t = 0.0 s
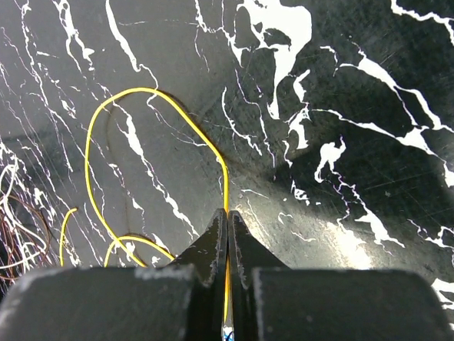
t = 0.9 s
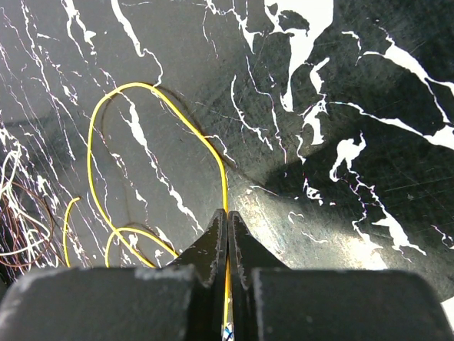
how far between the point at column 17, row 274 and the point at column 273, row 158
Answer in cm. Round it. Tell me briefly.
They're about 54 centimetres apart.

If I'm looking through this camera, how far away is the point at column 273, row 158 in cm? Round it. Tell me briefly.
Looks like 15 centimetres.

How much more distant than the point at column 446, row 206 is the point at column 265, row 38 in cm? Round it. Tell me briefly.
Roughly 2 centimetres.

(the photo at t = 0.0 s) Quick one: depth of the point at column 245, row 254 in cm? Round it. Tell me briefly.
I'd estimate 9 centimetres.

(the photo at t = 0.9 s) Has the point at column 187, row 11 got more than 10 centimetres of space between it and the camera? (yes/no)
Yes

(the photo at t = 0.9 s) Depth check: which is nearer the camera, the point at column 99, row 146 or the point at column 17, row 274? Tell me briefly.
That would be the point at column 99, row 146.

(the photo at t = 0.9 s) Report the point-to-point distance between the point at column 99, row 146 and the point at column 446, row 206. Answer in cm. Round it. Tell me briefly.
Looks like 22 centimetres.

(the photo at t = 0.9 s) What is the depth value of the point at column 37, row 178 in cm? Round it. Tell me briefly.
I'd estimate 33 centimetres.

